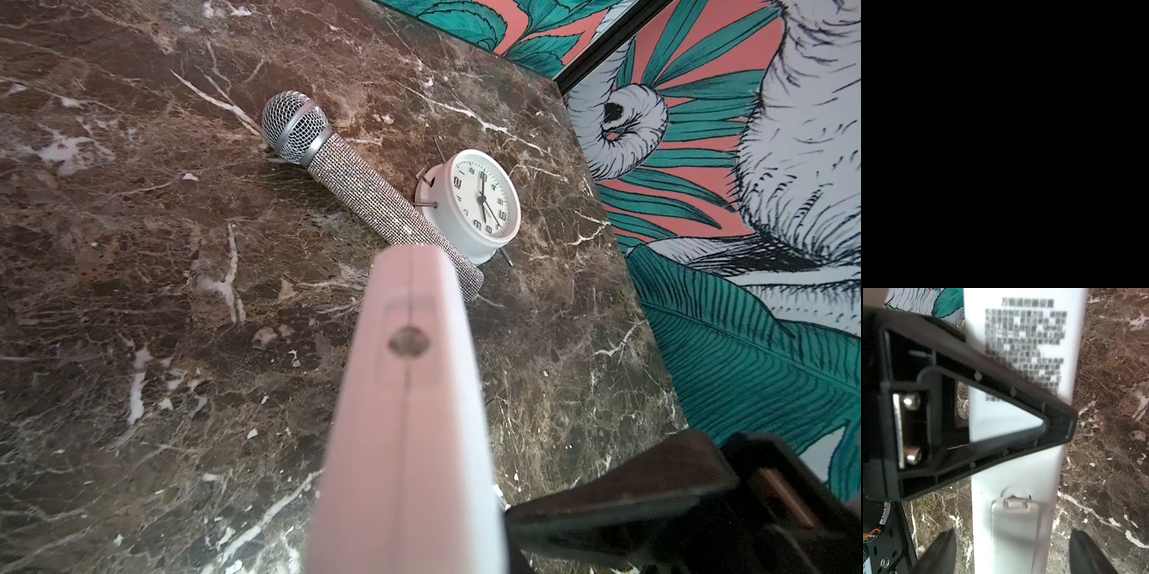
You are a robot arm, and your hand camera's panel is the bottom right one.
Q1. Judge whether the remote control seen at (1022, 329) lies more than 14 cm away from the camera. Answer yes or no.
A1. No

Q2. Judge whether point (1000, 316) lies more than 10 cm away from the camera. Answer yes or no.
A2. No

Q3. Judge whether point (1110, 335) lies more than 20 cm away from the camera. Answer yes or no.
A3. Yes

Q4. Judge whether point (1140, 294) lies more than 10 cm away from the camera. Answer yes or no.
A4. Yes

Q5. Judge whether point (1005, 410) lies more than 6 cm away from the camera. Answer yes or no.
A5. Yes

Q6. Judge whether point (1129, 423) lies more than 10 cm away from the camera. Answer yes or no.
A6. Yes

